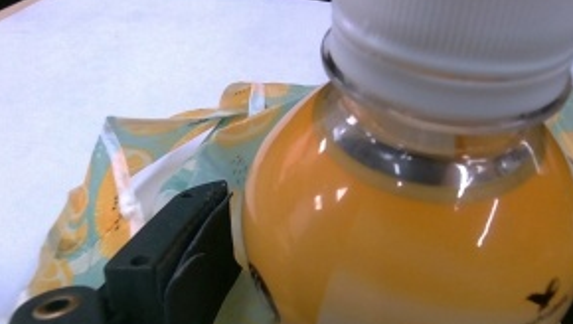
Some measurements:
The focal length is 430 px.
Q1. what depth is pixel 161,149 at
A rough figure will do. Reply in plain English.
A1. The distance between the lens and pixel 161,149 is 7 inches.

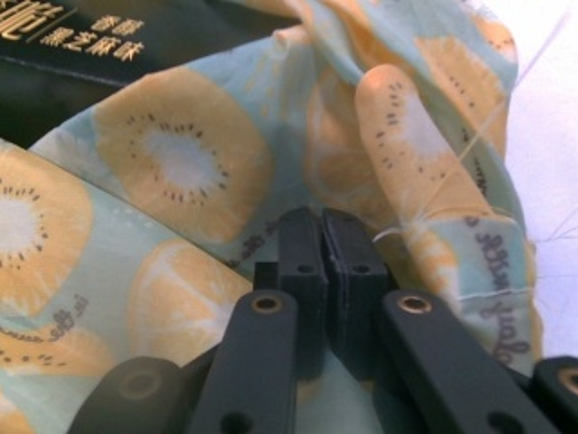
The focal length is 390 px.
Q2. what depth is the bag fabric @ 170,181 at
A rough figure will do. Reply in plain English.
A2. The distance between the lens and the bag fabric @ 170,181 is 4 inches.

